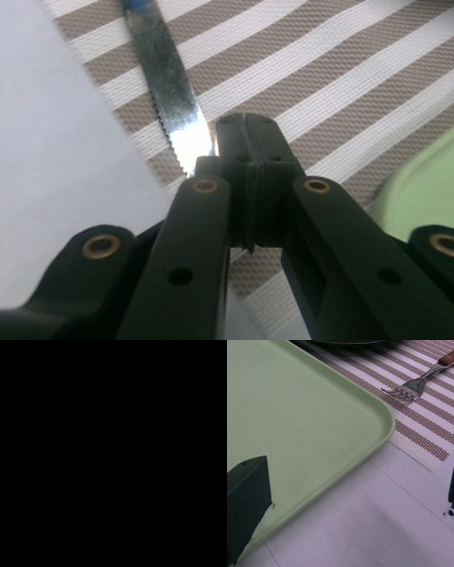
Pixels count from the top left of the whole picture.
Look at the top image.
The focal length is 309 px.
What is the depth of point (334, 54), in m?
0.123
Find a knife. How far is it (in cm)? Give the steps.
Position in the image: (166, 78)
Edge pixels: (149, 89), (186, 74)
Apparent size = √((186 − 149)² + (89 − 74)²) = 40 px
True size ≈ 1.5 cm
Distance from the camera = focal length × true size ÷ apparent size = 309 × 1.5 ÷ 40 = 11.6 cm
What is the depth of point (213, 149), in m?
0.104
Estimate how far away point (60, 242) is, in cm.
9.8
